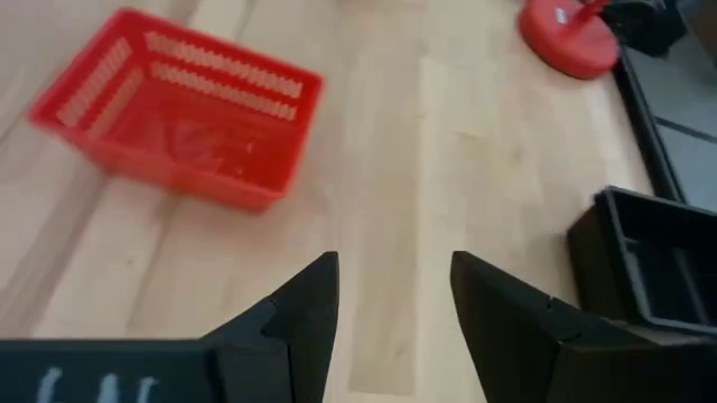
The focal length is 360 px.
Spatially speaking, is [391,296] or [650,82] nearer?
[391,296]

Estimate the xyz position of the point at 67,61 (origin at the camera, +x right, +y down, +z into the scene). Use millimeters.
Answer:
(-233, -115, 286)

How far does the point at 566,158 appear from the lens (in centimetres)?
40.5

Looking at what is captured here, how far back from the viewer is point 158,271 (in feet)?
0.772

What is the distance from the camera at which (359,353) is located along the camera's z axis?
9.76 inches

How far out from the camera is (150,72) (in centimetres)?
28.6

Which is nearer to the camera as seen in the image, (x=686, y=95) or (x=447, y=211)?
(x=447, y=211)

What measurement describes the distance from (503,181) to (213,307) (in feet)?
0.931

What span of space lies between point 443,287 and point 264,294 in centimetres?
13.8

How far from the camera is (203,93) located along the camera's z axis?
0.298 meters

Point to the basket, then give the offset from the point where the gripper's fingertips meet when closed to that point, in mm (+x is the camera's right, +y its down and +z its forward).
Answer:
(178, 106), offset (-158, -98, 184)

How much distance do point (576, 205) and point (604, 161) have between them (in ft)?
0.304

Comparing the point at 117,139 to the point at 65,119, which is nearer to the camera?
the point at 65,119

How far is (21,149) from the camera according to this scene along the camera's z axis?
0.246 m

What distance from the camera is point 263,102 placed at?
0.298 m

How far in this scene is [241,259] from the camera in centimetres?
25.4

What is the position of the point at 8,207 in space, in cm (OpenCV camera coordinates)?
(-22.3, 0.2, 22.8)

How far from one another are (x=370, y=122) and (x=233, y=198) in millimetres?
155
